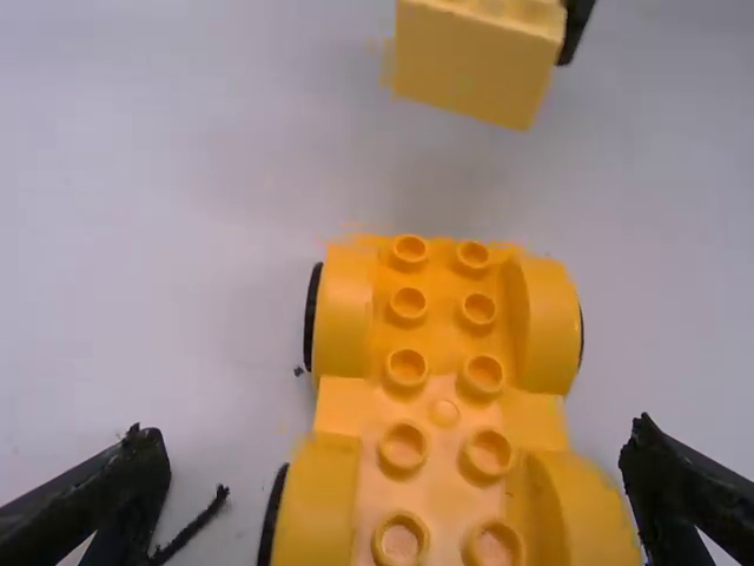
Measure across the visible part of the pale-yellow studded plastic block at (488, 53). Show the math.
Real span ≈ 3.1 cm
Endpoints: (395, 33), (552, 68)
Span in pixels = √((552 − 395)² + (68 − 33)²) = 161 px
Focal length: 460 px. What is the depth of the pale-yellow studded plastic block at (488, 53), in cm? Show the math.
Distance = focal length × real span ÷ span in pixels = 460 × 3.1 ÷ 161 = 8.9 cm
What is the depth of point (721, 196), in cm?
17.9
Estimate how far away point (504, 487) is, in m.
0.085
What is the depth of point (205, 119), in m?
0.179
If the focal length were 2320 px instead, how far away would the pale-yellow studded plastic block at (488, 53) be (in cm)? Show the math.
Distance = focal length × real span ÷ span in pixels = 2320 × 3.1 ÷ 161 = 44.7 cm
